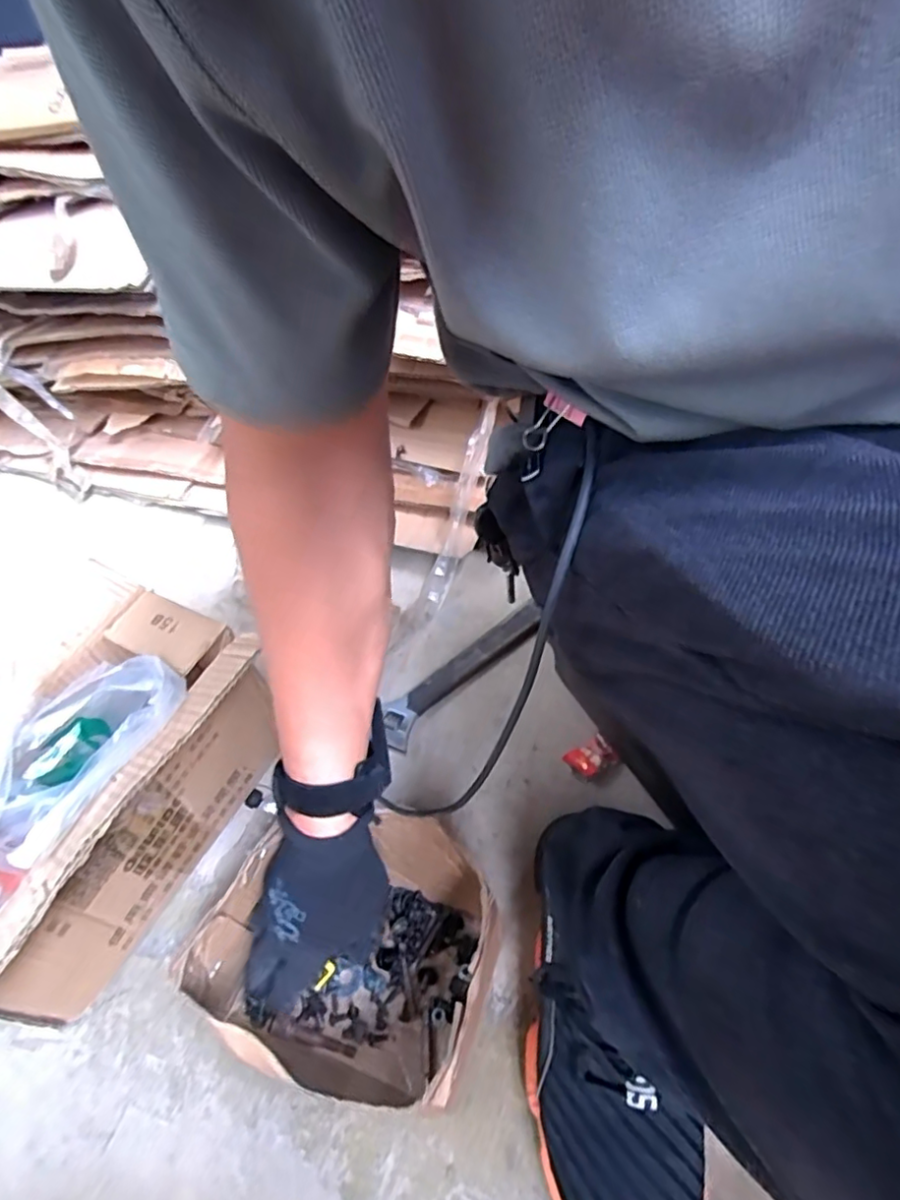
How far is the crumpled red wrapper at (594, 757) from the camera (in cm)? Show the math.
Edge pixels: (573, 773), (609, 745)
Actual size ≈ 4.3 cm
Size in pixels = √((609 - 573)² + (773 - 745)²) = 46 px
Focal length ≈ 590 px
Depth = focal length · actual size / size in pixels = 590 · 4.3 / 46 = 55.2 cm
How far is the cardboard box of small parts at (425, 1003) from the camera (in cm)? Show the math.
Edge pixels: (173, 963), (496, 963)
Actual size ≈ 24.0 cm
Size in pixels = 496 - 173 = 323 px
Depth = focal length · actual size / size in pixels = 590 · 24.0 / 323 = 43.8 cm
